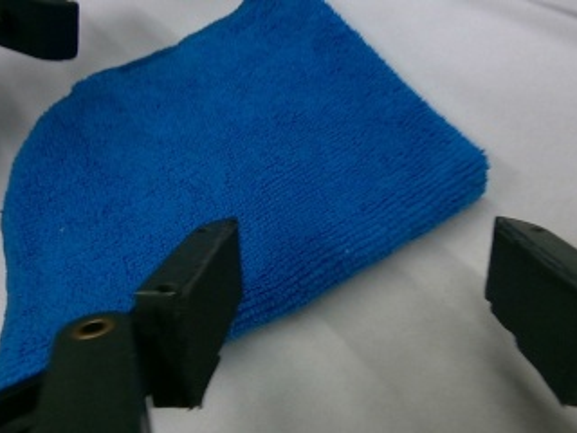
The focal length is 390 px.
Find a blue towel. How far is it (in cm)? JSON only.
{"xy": [260, 127], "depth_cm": 16.0}
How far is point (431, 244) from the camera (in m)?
0.129
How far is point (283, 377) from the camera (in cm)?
11.7
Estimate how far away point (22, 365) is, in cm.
10.1
